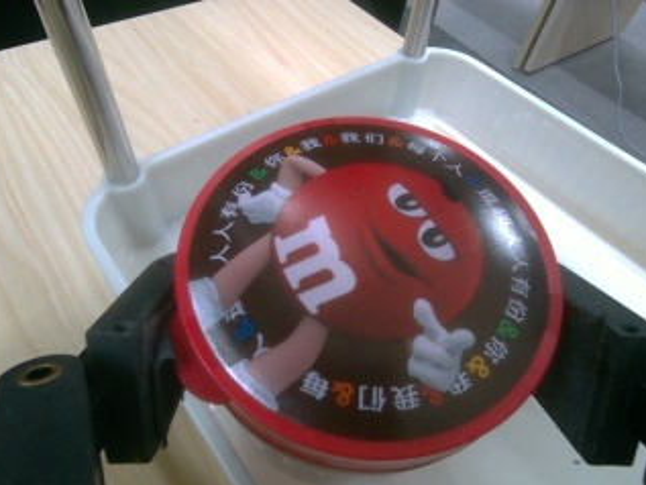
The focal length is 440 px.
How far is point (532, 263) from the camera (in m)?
0.080
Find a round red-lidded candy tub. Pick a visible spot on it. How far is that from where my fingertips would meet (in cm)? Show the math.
Where the fingertips would meet: pixel (341, 270), depth ~ 11.2 cm
Round red-lidded candy tub: pixel (365, 296), depth ~ 7.5 cm
Ahead = object depth - fingertip depth = 7.5 - 11.2 = -3.7 cm
Right of the fingertips ~ 0.1 cm
Down from the fingertips ~ 0.2 cm
Total distance = sqrt(ahead**2 + right**2 + down**2) = sqrt((-3.7)**2 + 0.1**2 + 0.2**2) = 3.7 cm
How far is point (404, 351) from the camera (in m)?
0.071
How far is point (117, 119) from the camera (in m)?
0.164
